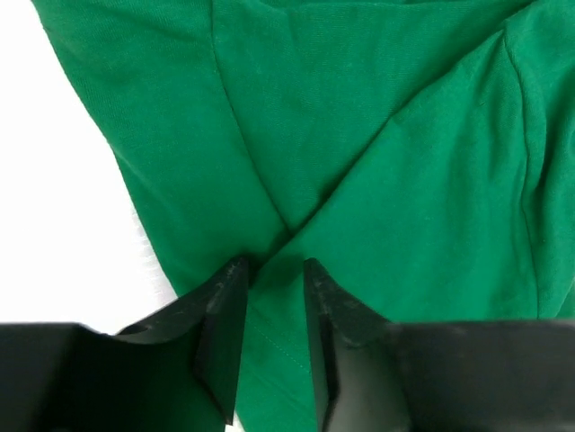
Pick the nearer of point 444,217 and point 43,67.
point 43,67
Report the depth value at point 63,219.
134 millimetres
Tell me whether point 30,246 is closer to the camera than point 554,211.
yep
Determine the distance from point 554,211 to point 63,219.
220 millimetres
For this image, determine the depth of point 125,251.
144 millimetres
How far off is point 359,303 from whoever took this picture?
91 millimetres
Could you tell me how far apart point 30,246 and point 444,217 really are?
179 millimetres
